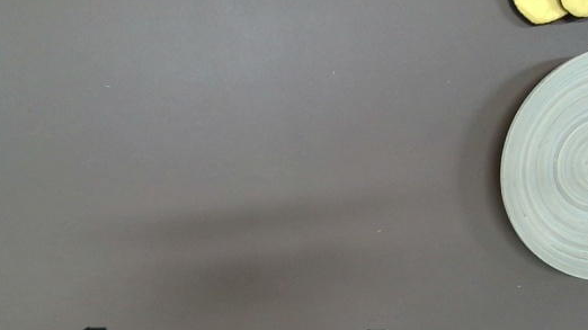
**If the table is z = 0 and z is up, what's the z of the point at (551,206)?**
Its height is 2.2 centimeters.

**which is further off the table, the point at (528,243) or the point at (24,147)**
It's the point at (528,243).

